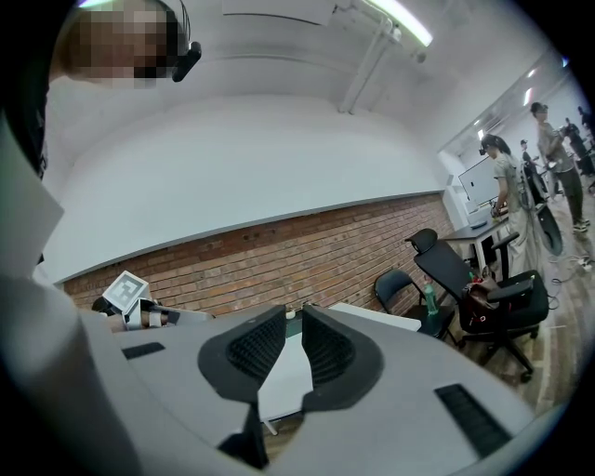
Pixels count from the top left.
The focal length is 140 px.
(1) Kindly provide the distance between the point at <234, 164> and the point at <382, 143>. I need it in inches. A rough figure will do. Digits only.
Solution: 73
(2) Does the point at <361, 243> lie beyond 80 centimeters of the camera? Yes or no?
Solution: yes
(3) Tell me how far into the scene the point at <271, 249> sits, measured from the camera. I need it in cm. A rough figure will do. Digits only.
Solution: 97
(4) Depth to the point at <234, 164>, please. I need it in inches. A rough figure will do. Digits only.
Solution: 36
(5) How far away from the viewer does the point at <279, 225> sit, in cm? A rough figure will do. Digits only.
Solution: 103
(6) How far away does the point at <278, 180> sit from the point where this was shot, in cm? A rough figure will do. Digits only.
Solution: 97
